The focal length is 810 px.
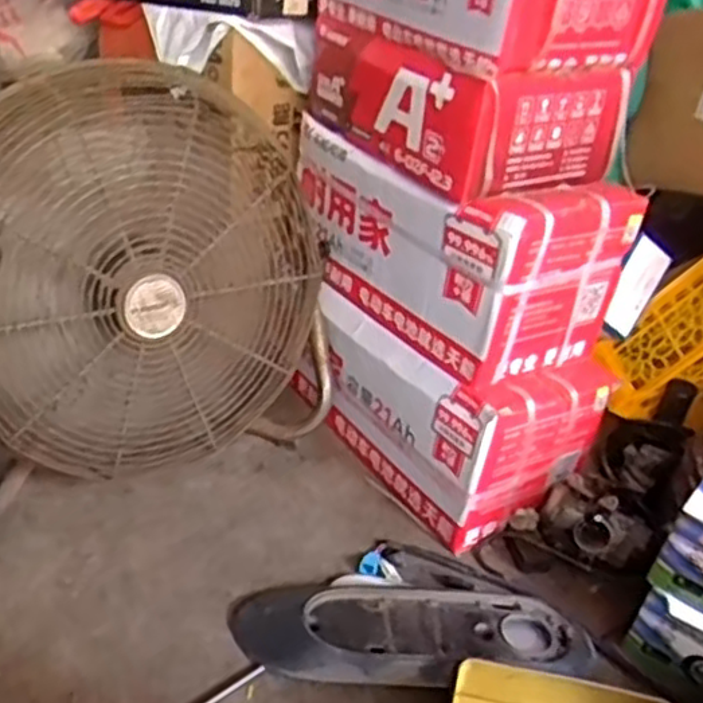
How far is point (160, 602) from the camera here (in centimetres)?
84.3

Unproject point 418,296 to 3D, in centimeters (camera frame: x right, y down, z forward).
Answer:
(7.8, -6.4, 97.7)

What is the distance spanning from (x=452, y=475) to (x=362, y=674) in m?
0.269

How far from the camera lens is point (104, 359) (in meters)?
0.835

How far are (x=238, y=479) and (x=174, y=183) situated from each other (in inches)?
16.04

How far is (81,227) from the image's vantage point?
78.3cm

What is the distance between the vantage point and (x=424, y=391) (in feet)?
3.157

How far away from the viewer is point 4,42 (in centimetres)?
146.3

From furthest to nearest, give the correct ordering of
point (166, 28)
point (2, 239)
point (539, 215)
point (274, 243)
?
point (166, 28)
point (274, 243)
point (539, 215)
point (2, 239)

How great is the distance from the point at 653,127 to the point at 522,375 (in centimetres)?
40.0

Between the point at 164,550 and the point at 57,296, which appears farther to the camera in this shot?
the point at 164,550

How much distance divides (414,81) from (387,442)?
436mm

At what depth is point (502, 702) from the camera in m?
0.802

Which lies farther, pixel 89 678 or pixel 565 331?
pixel 565 331

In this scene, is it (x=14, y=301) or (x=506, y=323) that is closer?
(x=14, y=301)

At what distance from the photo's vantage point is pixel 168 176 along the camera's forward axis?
81.8 cm

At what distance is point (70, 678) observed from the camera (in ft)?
2.430

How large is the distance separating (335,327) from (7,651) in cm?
55.7

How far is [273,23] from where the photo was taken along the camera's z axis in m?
1.032

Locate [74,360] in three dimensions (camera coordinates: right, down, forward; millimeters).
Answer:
(-288, 9, 817)

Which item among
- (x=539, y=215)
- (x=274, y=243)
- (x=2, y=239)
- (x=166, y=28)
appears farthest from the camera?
(x=166, y=28)

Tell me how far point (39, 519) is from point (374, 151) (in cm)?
58.5

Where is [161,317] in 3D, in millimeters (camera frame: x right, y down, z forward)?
(-203, -36, 851)
